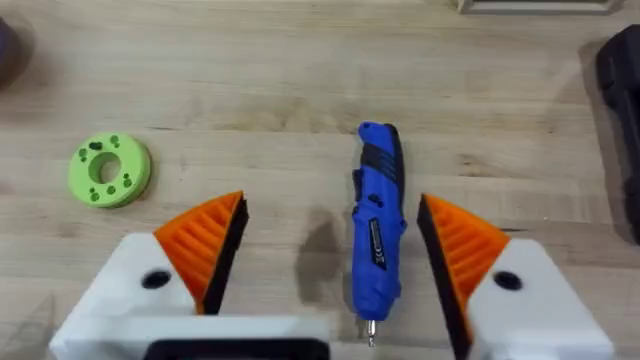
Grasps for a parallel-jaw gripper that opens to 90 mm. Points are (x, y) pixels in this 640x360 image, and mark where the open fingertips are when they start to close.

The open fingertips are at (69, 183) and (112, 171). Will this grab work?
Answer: Yes

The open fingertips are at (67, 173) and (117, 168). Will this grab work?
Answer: Yes

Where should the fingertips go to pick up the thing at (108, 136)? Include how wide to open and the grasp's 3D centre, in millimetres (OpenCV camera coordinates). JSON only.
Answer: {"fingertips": [[114, 170], [136, 131]], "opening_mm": 53, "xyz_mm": [-238, -29, 438]}

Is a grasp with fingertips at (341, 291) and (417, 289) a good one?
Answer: No

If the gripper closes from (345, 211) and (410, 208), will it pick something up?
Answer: Yes

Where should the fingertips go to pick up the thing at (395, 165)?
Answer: [[343, 216], [415, 218]]

